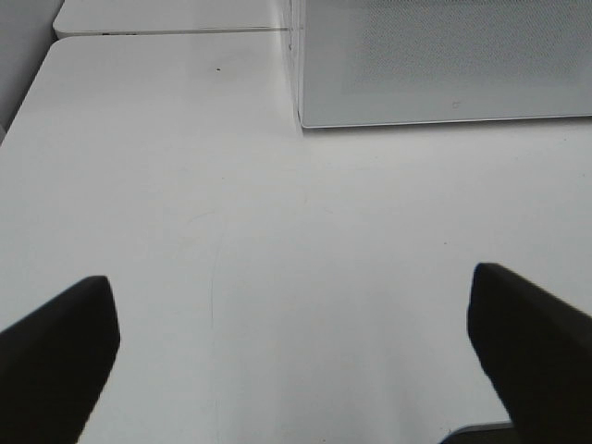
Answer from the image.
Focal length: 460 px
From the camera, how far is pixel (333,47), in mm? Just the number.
450
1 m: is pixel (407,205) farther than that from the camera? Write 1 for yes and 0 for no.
0
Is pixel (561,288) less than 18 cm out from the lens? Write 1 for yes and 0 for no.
0
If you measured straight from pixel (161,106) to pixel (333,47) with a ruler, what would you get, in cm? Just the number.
24
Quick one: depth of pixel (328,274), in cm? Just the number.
41
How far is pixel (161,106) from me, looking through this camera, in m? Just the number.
0.58
